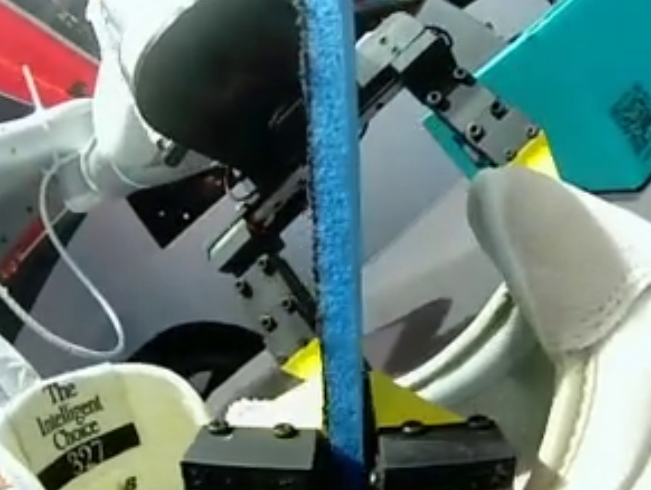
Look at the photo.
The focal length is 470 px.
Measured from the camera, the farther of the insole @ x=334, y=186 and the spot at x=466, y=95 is the spot at x=466, y=95.
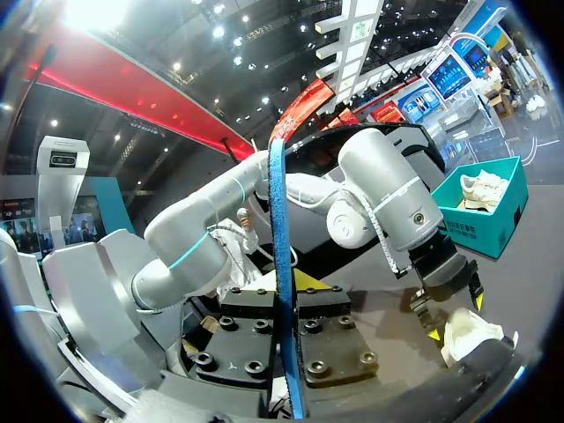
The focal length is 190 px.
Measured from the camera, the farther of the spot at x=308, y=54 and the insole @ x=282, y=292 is the spot at x=308, y=54.
